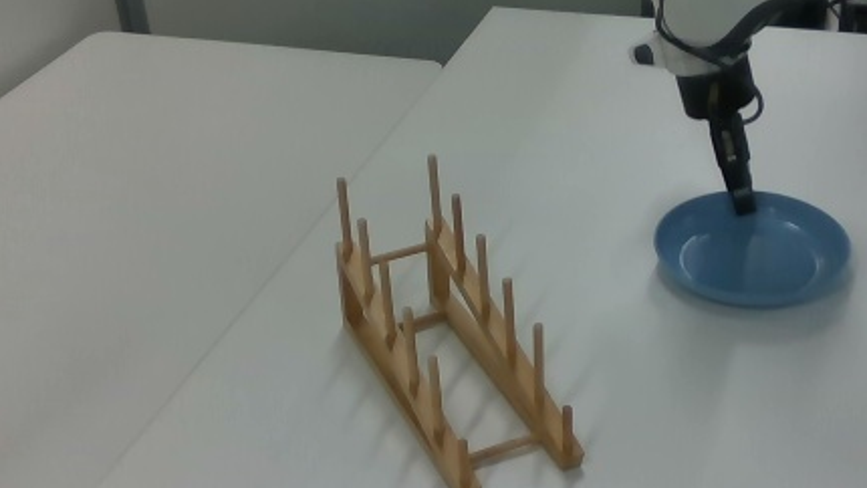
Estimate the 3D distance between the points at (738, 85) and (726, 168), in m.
0.085
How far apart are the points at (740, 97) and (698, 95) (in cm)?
4.3
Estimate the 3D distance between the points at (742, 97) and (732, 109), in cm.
1.6
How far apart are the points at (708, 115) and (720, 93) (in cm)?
2.8
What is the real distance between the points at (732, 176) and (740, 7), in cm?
25.4
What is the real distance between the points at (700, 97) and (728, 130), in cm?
4.6
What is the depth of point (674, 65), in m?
1.265
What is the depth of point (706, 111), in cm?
127.9
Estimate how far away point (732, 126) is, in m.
1.280
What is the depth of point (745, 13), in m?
1.079
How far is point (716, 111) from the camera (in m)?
1.275
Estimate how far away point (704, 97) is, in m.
1.270
